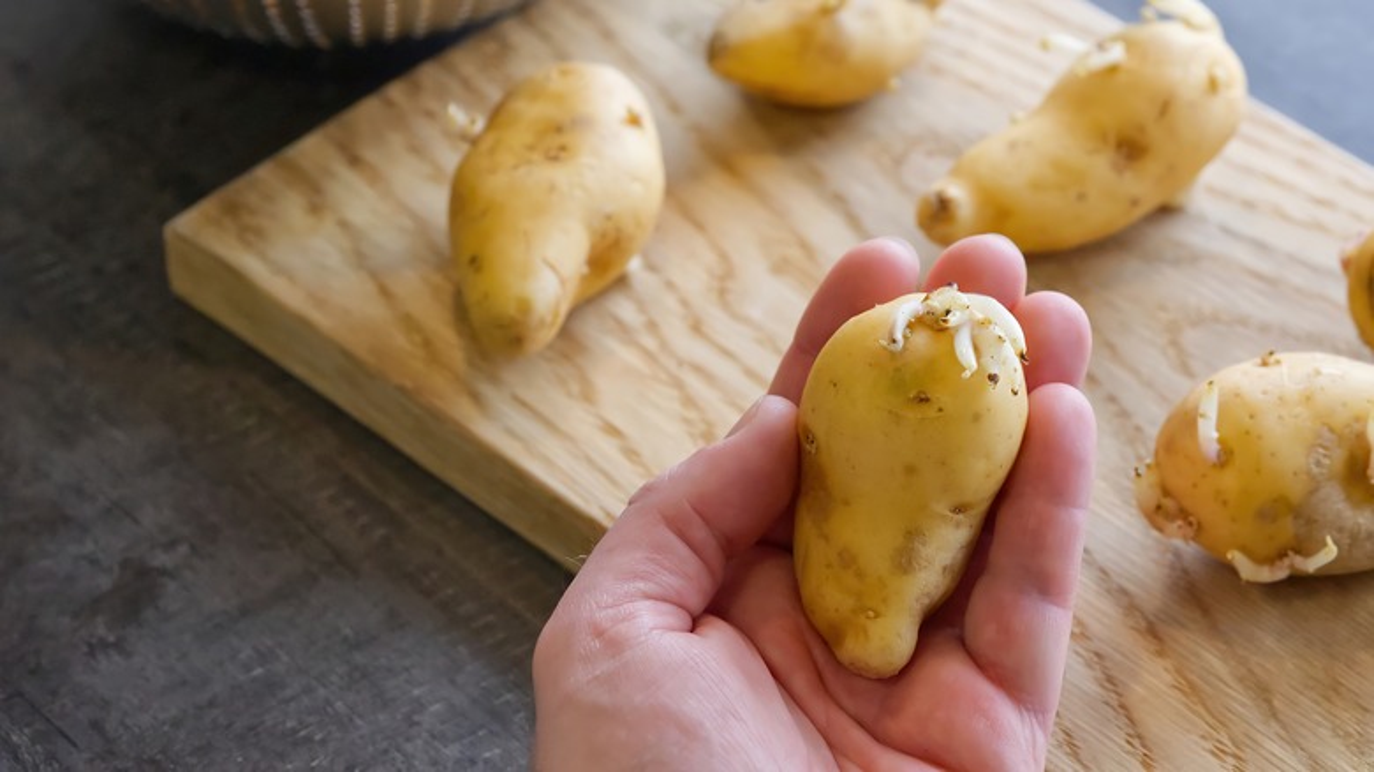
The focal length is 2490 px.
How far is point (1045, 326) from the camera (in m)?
0.502
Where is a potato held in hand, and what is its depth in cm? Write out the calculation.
Position in the image: (901, 464)
Edges: (844, 665), (950, 288)
Span in pixels = sqrt((950 - 844)^2 + (665 - 288)^2) = 392 px
Real span ≈ 7.3 cm
Depth = focal length * real span / span in pixels = 2490 * 7.3 / 392 = 46.4 cm
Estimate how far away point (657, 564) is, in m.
0.473
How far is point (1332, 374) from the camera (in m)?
0.517
